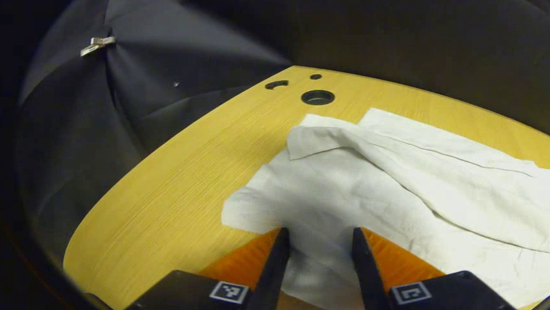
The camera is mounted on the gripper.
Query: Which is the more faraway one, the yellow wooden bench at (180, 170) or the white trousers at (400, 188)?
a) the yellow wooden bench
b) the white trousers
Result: a
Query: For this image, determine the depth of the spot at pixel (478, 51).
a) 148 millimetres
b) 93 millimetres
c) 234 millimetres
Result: a
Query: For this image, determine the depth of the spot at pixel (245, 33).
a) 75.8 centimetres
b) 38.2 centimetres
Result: b
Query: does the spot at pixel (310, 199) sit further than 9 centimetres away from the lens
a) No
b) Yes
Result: b
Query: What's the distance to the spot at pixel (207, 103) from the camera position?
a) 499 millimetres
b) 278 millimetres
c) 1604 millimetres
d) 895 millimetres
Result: a
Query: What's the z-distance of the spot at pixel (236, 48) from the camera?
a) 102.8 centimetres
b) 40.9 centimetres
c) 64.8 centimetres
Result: b
